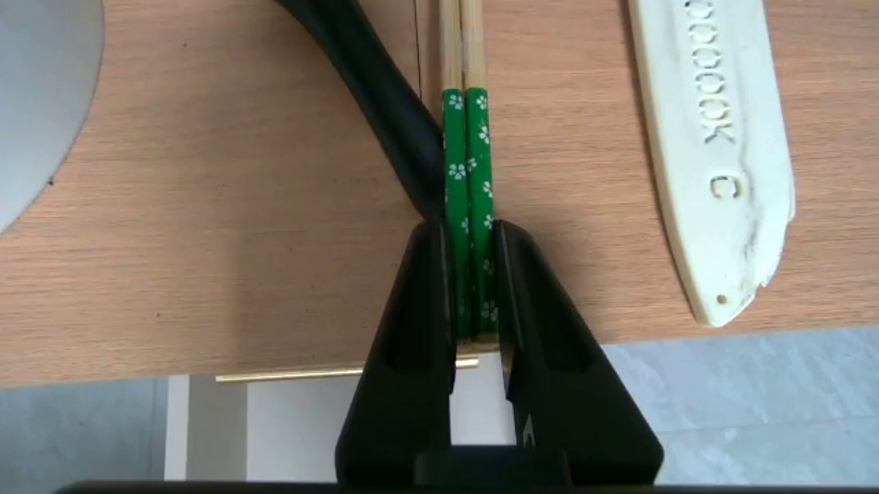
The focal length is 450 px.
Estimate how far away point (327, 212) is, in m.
0.159
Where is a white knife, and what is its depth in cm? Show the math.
Pixel: (721, 151)
Opposite edges: (652, 167), (787, 143)
Apparent size = √((787 − 652)² + (167 − 143)²) = 137 px
Actual size ≈ 5.0 cm
Distance = focal length × actual size ÷ apparent size = 450 × 5.0 ÷ 137 = 16.4 cm
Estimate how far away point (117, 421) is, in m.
0.847
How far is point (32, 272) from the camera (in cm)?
14.9
